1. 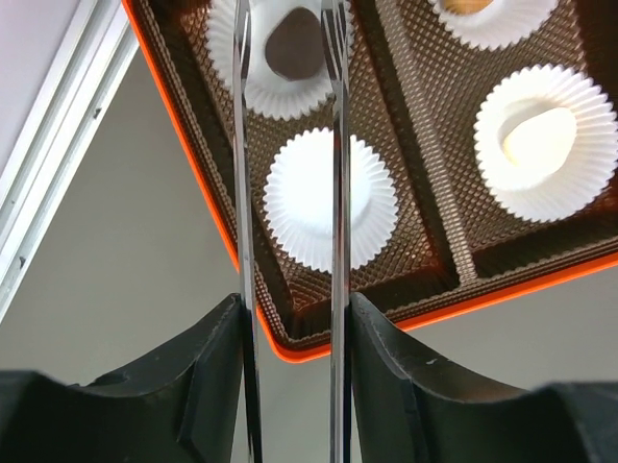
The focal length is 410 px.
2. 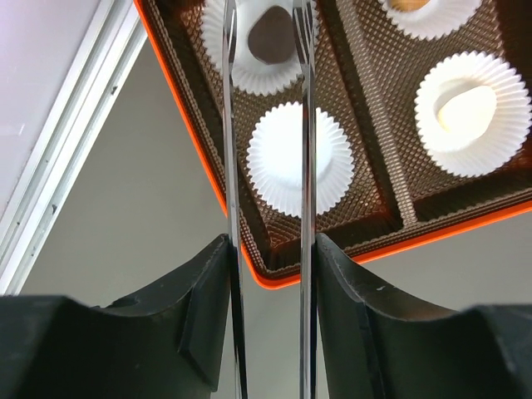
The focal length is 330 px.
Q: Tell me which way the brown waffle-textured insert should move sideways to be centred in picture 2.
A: left
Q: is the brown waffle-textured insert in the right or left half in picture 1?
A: right
